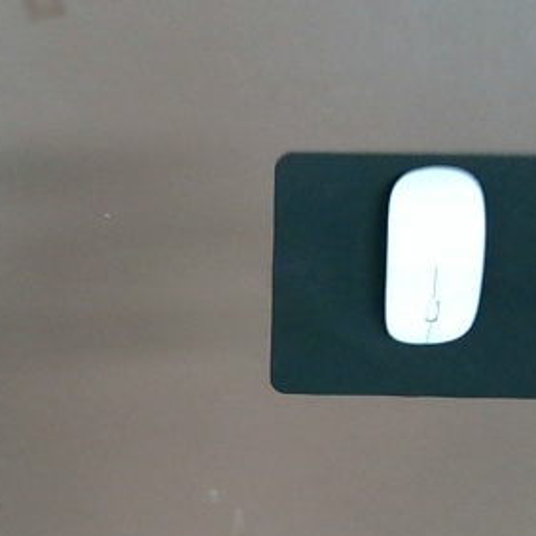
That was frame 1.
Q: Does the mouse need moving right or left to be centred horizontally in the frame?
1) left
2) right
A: 1
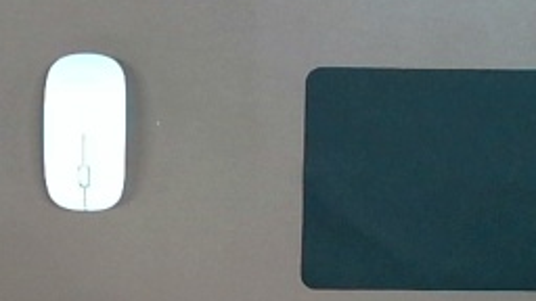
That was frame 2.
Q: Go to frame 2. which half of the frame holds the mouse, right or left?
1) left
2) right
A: 1
